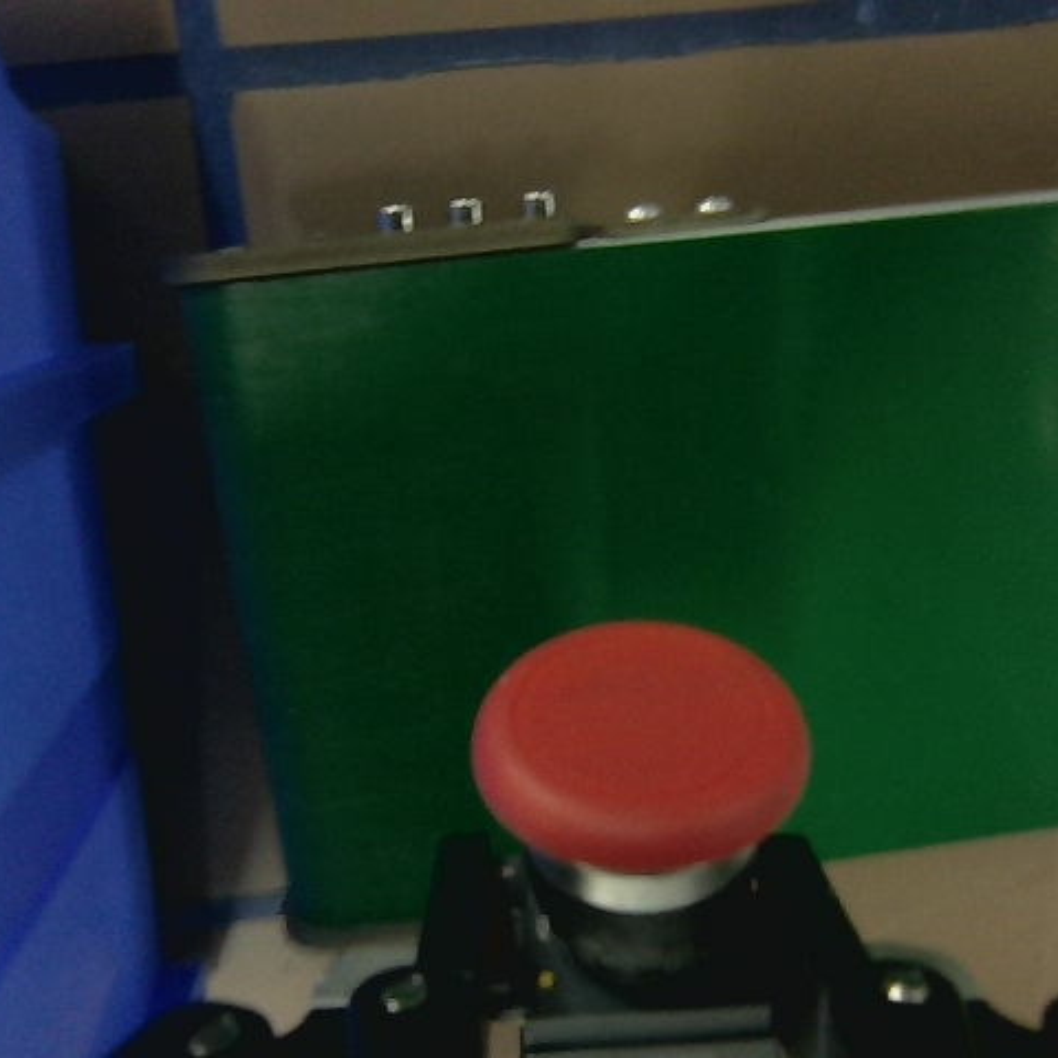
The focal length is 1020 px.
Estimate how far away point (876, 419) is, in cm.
21.6
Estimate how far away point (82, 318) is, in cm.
26.3
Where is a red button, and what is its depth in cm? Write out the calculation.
Location: (640, 748)
Edge pixels: (472, 747), (807, 747)
Apparent span = 807 - 472 = 335 px
Actual span ≈ 4.4 cm
Distance from the camera = focal length × actual span / apparent span = 1020 × 4.4 / 335 = 13.4 cm
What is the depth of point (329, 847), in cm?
23.5
